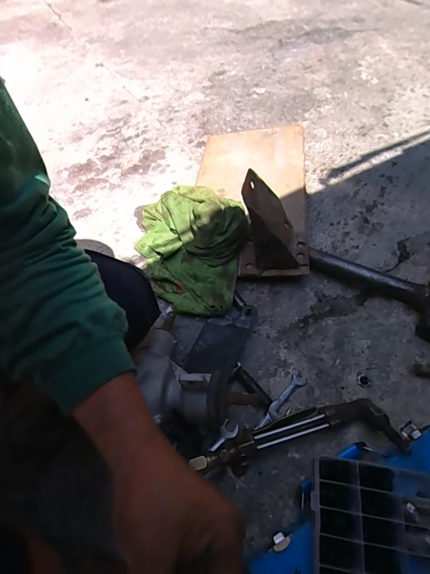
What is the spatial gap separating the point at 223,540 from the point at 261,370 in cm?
34.9

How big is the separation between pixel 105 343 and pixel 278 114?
3.261 ft

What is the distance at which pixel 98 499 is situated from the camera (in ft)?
1.482

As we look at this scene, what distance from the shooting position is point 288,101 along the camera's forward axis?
3.398 feet

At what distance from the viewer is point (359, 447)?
0.430 m

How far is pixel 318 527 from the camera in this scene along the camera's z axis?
0.331 metres

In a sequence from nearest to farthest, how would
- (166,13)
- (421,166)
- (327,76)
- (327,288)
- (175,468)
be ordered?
(175,468), (327,288), (421,166), (327,76), (166,13)

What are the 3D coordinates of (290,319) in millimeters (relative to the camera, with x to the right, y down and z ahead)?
(140, 59, 594)

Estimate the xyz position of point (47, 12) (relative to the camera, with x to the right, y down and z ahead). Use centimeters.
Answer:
(-95.1, -155.7, 182.5)

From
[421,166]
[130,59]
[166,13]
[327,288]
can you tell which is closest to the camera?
[327,288]

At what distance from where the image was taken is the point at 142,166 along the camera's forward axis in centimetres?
88.5

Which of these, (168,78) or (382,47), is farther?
(382,47)

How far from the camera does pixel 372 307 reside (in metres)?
0.583

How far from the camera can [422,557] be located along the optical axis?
32.5 cm

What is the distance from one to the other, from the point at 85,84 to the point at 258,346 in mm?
1195

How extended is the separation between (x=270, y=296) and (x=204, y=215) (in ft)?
0.658

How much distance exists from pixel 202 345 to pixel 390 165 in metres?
0.706

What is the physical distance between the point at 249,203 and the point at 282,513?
0.429 m

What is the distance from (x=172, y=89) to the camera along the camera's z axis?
115.1cm

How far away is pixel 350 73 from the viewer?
118.6 cm

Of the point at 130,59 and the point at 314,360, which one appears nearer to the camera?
the point at 314,360

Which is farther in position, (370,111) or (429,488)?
(370,111)

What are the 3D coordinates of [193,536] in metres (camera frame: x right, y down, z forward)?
(-0.013, 0.156, 0.201)
